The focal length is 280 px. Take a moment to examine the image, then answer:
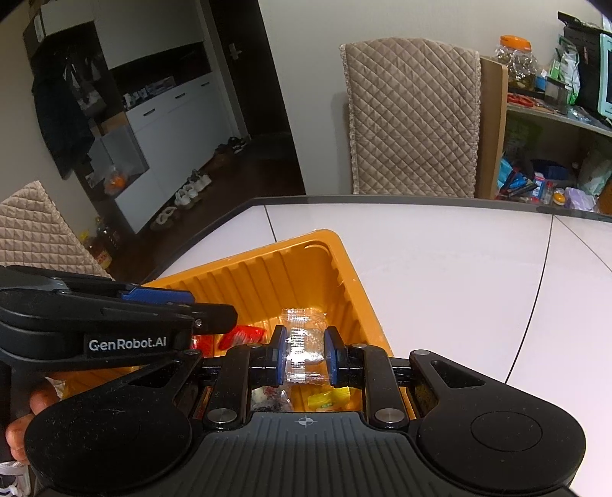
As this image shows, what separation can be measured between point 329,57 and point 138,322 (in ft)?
3.750

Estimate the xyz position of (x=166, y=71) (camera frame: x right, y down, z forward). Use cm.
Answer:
(-118.3, -164.5, 181.3)

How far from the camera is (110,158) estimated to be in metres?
1.715

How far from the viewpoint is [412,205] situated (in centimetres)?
35.6

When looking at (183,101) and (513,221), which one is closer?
(513,221)

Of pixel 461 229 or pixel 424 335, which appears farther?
pixel 461 229

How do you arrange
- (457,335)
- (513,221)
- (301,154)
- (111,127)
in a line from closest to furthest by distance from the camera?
(457,335) → (513,221) → (301,154) → (111,127)

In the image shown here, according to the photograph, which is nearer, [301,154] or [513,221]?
[513,221]

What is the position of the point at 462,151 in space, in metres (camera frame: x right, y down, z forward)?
(0.508, -0.362, 0.770)

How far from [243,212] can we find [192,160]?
224.1 centimetres

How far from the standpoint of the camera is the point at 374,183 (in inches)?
37.81

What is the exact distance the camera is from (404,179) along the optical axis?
0.914 m

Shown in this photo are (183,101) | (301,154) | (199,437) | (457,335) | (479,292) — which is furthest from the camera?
(183,101)

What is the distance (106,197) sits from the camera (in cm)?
164.8

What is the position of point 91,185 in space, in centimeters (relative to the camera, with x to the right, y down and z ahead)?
(-160.1, -58.6, 164.3)

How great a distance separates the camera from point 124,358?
91 mm

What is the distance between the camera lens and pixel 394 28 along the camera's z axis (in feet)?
2.357

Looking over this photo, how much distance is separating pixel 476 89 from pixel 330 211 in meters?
0.705

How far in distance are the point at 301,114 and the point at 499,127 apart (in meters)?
0.810

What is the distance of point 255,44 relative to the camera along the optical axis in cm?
210.4

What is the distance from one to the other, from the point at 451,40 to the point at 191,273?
1099mm

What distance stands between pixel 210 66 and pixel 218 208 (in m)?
1.633

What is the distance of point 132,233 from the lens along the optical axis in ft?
6.032
